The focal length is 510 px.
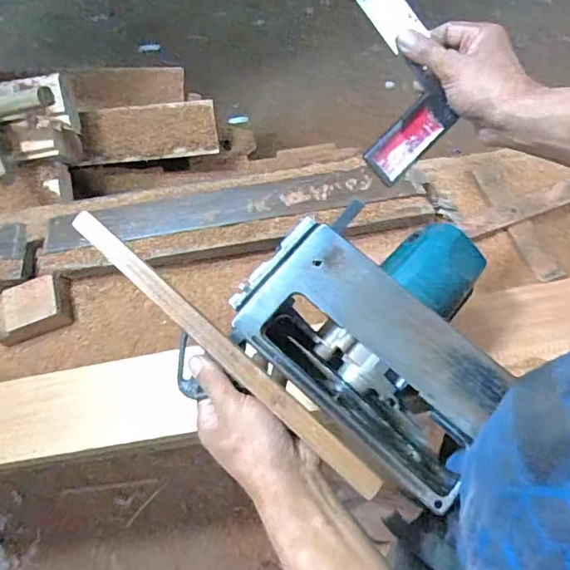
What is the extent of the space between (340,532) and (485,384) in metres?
0.176

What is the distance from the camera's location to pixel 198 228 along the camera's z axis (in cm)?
78.3

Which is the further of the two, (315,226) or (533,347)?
(533,347)

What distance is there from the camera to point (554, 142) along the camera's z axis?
16.34 inches

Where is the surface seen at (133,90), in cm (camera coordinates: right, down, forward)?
(-32.1, -41.1, 107.6)

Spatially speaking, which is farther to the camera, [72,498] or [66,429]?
[72,498]

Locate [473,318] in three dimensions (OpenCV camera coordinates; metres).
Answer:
(0.243, 0.043, 0.656)

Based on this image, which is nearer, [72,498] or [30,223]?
[30,223]

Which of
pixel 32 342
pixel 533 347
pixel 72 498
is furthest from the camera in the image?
pixel 72 498

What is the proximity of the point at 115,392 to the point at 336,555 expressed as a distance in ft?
1.417

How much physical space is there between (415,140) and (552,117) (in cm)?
12.2

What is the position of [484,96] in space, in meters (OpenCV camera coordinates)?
(0.166, -0.157, 0.423)

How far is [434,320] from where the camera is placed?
44.2cm

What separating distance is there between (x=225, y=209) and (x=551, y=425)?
1.910 ft

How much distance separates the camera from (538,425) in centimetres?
31.7

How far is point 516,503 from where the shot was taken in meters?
0.307

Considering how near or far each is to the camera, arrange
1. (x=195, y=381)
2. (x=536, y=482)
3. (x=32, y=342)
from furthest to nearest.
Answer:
(x=32, y=342), (x=195, y=381), (x=536, y=482)

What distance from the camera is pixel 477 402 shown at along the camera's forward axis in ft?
1.398

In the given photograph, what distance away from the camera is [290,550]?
337 mm

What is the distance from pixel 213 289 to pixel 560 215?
1.774 ft

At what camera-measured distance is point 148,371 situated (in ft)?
2.252

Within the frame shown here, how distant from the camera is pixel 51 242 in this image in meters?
0.795

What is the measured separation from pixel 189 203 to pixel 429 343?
494mm
